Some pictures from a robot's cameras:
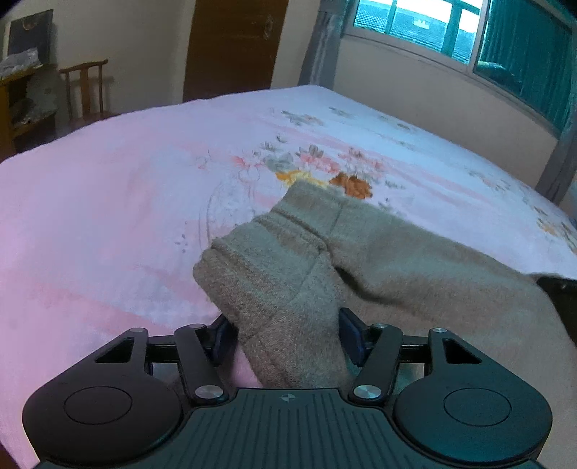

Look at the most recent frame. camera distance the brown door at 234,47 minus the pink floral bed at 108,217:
132.4 centimetres
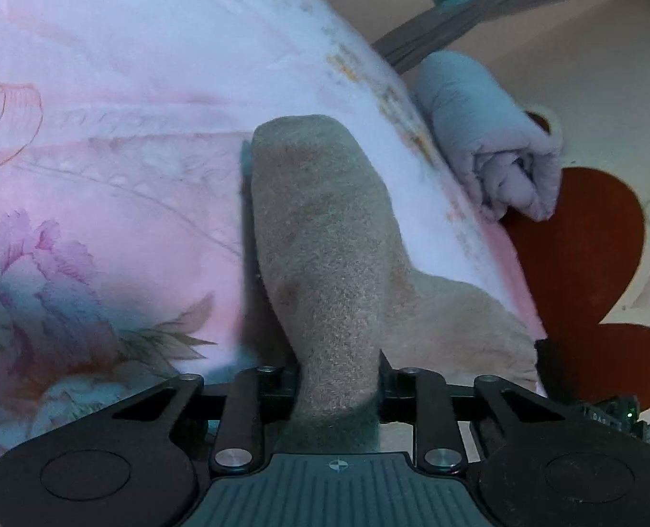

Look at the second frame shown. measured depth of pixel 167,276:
12.0 centimetres
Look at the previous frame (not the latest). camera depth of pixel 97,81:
108.2 centimetres
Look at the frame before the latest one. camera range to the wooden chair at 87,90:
103.0 centimetres
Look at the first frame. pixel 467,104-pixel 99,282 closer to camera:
pixel 99,282
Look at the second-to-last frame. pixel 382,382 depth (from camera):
6.6 centimetres
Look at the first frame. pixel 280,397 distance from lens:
6.1 centimetres
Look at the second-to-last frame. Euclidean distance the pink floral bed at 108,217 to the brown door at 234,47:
196.6 centimetres
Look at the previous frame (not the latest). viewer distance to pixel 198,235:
19.3 centimetres
